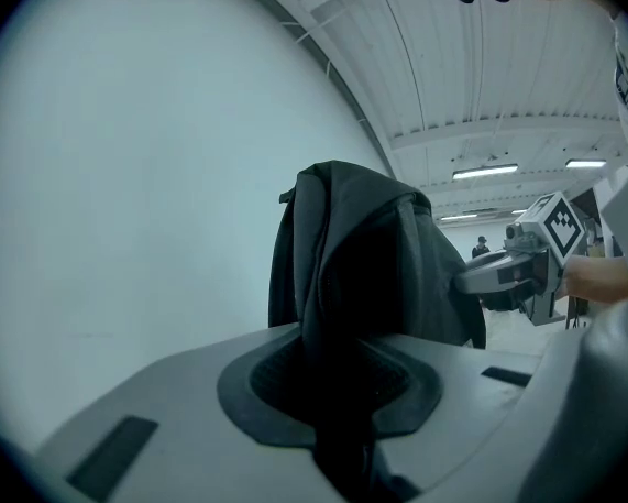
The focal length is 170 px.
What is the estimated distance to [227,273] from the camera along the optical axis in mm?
467

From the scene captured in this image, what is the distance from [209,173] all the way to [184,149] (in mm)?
104

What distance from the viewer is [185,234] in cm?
37.8

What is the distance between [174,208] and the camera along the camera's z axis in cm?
35.5

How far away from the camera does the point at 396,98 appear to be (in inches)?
53.84

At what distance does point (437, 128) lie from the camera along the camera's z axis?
1628 mm

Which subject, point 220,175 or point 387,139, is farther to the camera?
point 387,139

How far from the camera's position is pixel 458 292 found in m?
0.167

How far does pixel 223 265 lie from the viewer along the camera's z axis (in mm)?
460

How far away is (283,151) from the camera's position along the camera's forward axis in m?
0.676

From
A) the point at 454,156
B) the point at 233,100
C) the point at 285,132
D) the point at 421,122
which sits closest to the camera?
the point at 233,100

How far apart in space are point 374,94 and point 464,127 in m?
1.365

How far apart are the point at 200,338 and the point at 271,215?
0.463 meters

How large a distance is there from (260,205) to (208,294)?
341 mm

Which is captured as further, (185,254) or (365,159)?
(365,159)

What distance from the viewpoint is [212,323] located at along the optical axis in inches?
16.31

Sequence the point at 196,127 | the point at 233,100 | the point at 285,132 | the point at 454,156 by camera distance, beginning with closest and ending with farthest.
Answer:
the point at 196,127
the point at 233,100
the point at 285,132
the point at 454,156

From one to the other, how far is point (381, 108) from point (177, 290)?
2504 millimetres

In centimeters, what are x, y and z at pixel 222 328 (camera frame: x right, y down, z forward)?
(-26.7, 22.5, 43.5)

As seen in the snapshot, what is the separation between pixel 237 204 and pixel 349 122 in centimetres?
158.2

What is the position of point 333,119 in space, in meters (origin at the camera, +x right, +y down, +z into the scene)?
(0.147, -1.079, 1.123)

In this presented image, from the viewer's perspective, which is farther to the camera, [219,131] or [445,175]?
[445,175]

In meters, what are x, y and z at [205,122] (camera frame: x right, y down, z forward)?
(-0.356, -0.403, 0.396)
